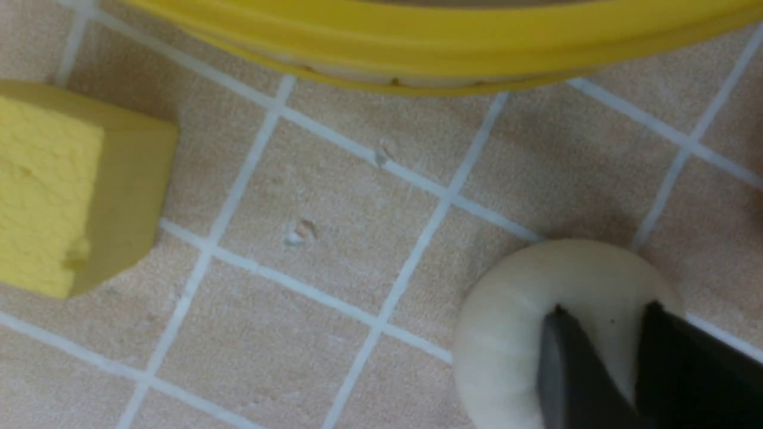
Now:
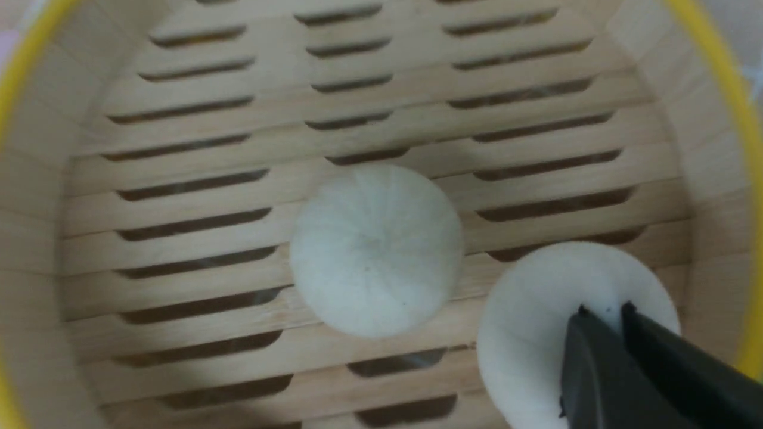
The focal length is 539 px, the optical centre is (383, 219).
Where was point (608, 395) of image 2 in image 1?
on the gripper
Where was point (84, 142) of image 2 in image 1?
out of view
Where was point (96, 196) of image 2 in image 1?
out of view
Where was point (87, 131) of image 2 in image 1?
out of view
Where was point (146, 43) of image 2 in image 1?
out of view
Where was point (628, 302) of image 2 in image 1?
moved
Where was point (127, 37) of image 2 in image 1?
out of view
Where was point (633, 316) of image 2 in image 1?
on the gripper
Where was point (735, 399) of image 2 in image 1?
on the gripper
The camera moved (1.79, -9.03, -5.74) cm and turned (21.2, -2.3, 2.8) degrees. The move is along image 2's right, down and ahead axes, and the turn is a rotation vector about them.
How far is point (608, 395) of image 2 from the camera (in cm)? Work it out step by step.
Same point in image 1: it moves with the camera, so can't triangulate
Depth by eye ≈ 8.2 cm
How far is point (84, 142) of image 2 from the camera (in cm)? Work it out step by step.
Same point in image 1: out of view, so can't triangulate
Depth by eye ≈ 18.6 cm
